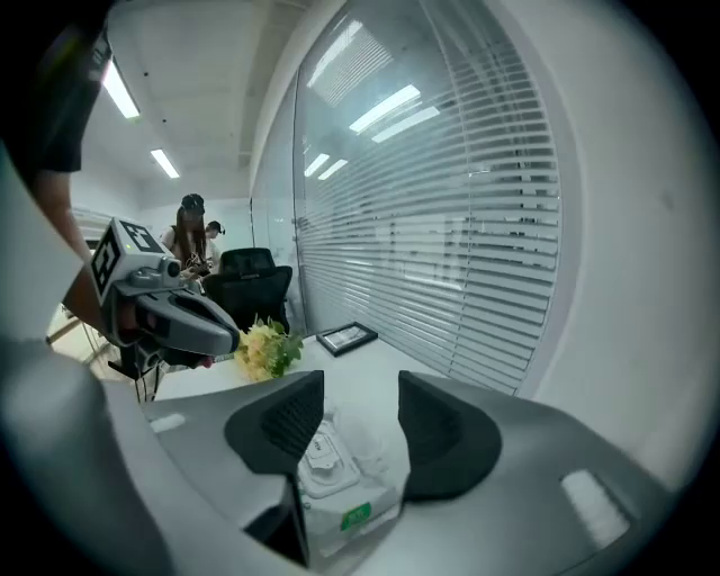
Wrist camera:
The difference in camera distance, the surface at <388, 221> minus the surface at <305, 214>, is -44 centimetres.
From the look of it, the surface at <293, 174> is 92 centimetres from the camera.
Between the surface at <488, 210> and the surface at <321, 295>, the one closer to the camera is the surface at <488, 210>.
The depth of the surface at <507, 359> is 27 centimetres.
